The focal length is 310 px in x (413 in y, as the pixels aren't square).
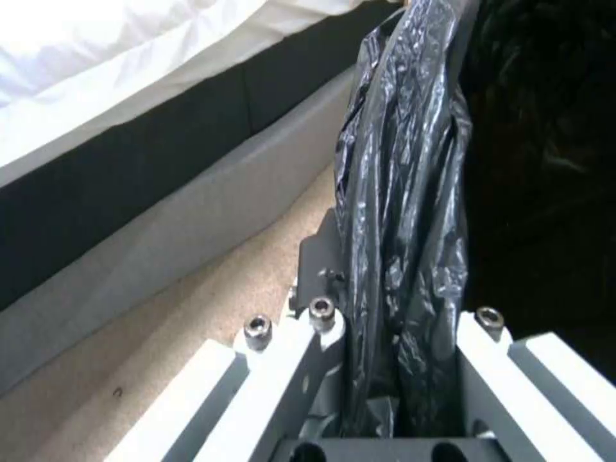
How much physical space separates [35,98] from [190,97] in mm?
226

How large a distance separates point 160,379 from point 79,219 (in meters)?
0.23

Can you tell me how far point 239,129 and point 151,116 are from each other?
7.60 inches

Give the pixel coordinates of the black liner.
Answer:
[404, 212]

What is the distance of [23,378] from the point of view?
0.53 meters

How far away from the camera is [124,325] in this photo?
1.966ft

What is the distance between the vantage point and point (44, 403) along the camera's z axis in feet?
1.66

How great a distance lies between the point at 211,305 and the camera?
2.003 ft

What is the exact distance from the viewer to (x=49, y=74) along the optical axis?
33.9 centimetres

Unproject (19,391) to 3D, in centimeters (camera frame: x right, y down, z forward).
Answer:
(-48.8, 20.0, 52.6)

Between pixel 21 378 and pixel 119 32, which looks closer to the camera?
pixel 119 32

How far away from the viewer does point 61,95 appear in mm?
354

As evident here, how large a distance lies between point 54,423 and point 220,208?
377mm

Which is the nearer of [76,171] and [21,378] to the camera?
[76,171]

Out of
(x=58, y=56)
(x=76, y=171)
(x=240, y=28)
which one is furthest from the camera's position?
(x=240, y=28)

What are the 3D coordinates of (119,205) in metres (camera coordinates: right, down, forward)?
(-0.297, -0.033, 0.492)

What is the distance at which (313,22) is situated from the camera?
2.317ft

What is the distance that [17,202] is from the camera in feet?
1.23
